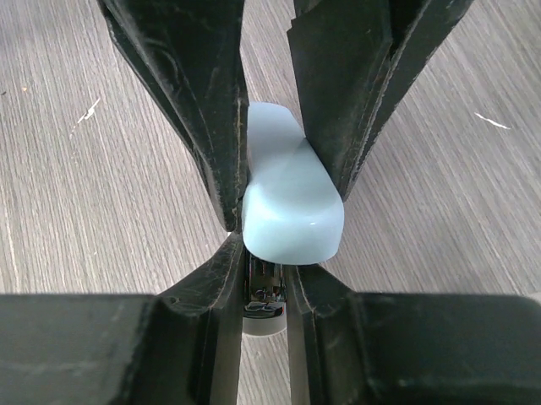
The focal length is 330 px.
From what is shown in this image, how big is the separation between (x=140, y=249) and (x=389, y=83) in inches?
7.40

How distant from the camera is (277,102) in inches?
9.48

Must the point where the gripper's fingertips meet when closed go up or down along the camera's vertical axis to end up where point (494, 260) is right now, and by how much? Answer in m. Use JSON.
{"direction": "down", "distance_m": 0.019}

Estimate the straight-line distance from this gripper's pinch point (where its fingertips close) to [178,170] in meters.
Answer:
0.110

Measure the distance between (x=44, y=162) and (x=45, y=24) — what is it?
0.395ft

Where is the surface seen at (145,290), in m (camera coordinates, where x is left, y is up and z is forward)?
(0.081, -0.057, 0.212)

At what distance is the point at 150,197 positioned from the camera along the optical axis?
0.744ft

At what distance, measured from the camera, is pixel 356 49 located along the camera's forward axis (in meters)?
0.085

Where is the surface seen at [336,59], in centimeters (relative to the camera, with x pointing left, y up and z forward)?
(-1.8, 4.1, 9.5)

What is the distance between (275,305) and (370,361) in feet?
0.317

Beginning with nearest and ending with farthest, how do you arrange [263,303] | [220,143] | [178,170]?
[220,143] → [263,303] → [178,170]

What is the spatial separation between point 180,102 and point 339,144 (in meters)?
0.056

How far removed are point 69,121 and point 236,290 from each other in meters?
0.227

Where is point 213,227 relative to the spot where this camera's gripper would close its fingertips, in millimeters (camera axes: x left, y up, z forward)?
(36, 1, 71)

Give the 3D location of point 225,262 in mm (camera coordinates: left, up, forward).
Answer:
(15, -19, 105)

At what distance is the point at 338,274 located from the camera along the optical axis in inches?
8.30

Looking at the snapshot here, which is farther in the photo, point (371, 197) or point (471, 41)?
point (471, 41)

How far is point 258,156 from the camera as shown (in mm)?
105

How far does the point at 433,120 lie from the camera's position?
234 mm

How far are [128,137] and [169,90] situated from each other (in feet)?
0.639

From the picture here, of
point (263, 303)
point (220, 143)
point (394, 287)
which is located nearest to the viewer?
point (220, 143)

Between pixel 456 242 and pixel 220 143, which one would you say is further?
pixel 456 242

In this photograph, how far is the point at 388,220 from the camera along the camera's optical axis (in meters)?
0.218

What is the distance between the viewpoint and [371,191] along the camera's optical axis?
223 millimetres

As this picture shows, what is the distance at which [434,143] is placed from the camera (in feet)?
0.754

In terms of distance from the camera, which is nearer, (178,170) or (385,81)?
(385,81)

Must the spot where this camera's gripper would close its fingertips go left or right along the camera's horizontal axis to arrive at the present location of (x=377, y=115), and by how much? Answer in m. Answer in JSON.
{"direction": "right", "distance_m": 0.033}
